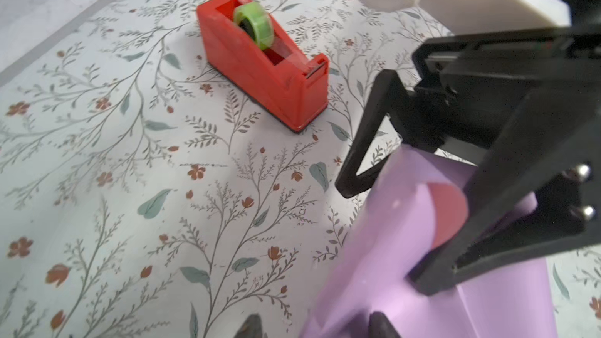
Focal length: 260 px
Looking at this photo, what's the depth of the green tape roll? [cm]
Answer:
About 26.1 centimeters
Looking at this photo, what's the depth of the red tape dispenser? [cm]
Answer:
About 26.1 centimeters
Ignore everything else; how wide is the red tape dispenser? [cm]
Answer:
About 7.6 centimeters
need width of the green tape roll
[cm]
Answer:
About 2.8 centimeters
